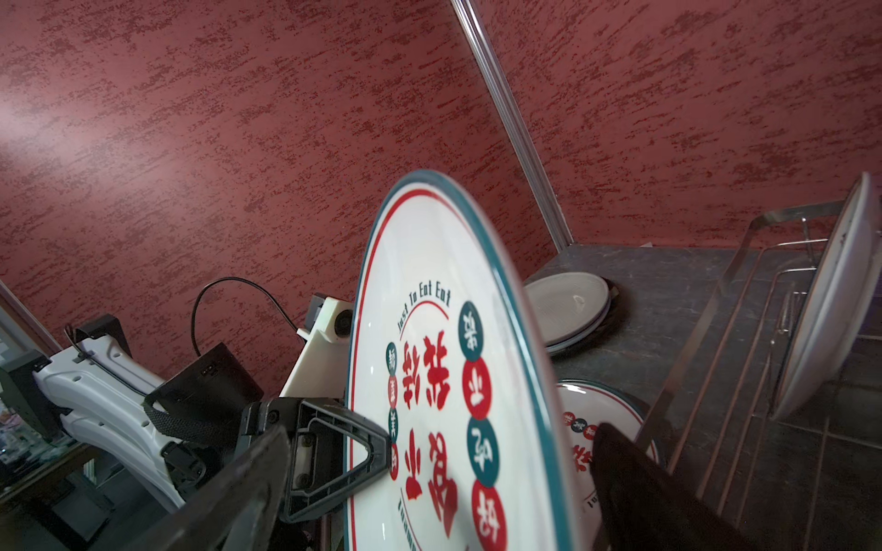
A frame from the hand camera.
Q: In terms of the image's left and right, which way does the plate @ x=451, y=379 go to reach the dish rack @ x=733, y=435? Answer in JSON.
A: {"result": "right"}
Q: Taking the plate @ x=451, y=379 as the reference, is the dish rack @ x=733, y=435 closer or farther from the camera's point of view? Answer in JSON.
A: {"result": "farther"}
